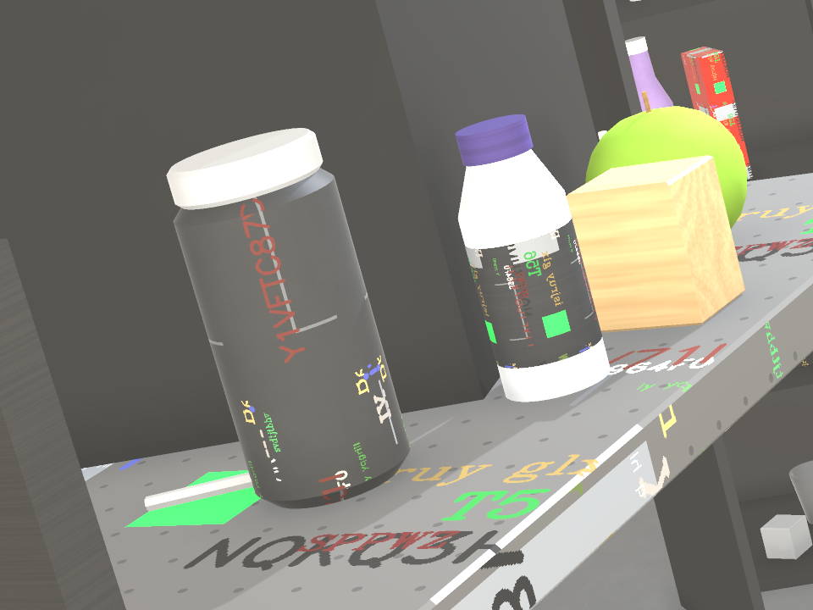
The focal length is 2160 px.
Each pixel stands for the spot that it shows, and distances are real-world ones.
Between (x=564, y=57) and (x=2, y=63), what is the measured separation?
337mm

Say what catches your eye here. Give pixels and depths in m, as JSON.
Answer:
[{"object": "block", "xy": [656, 245], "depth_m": 0.938}, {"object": "bottle", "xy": [527, 265], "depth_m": 0.881}]

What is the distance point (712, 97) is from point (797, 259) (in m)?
1.90

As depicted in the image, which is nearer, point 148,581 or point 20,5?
point 148,581

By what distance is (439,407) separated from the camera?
92.7cm

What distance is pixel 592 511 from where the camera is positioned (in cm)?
79.6

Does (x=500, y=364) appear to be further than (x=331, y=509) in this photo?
Yes

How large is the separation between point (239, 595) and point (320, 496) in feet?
0.25

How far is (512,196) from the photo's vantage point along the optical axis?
2.878ft

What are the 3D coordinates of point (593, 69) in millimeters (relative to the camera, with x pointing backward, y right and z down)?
(-2596, 225, -284)

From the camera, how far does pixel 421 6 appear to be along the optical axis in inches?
36.85

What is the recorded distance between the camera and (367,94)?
2.932 ft

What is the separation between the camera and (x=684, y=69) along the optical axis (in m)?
2.95

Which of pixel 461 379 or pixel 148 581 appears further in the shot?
pixel 461 379

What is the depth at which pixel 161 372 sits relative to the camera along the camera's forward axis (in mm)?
960

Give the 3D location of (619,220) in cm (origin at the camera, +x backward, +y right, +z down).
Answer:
(-94.4, 9.3, -3.7)

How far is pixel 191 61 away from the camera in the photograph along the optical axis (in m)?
0.91

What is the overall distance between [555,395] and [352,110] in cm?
14.5
